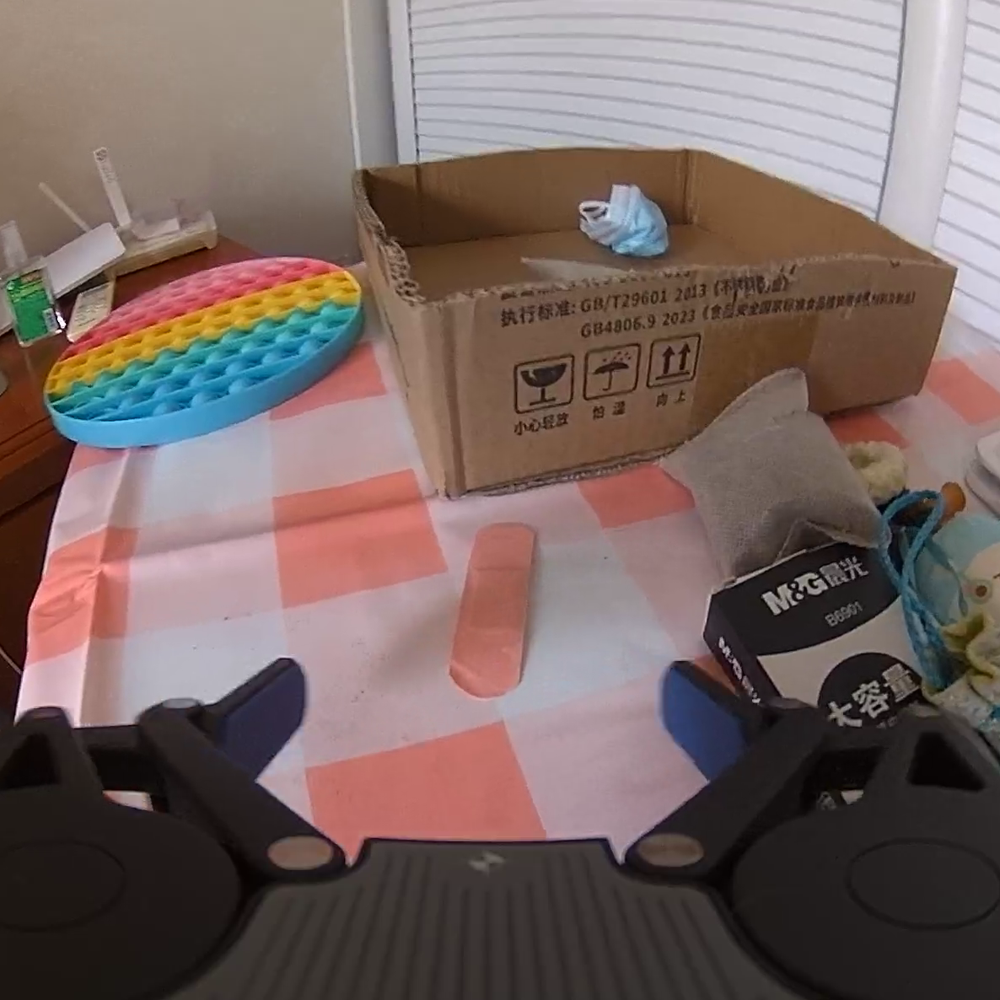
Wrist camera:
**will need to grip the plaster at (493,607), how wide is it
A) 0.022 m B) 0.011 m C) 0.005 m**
A

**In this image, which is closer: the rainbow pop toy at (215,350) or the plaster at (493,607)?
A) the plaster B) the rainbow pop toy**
A

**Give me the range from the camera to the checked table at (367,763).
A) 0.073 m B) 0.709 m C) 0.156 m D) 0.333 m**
C

